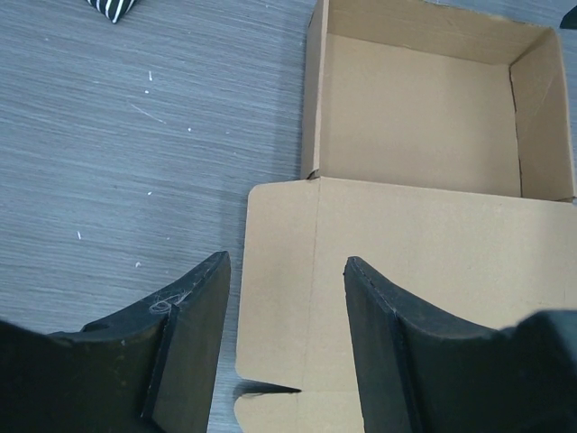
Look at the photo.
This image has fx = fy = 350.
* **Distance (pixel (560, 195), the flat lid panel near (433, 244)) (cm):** 16
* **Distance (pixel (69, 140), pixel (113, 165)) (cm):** 5
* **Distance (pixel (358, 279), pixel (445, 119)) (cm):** 35
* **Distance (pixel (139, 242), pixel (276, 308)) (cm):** 14
